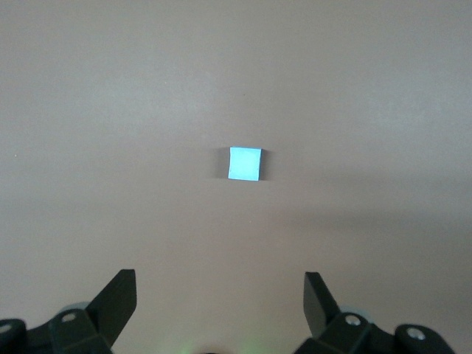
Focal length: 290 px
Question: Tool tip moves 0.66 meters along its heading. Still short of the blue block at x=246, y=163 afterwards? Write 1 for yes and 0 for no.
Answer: 0

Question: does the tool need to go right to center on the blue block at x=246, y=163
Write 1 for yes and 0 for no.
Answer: 1

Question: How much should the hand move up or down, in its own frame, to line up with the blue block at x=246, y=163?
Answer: up by 0.059 meters

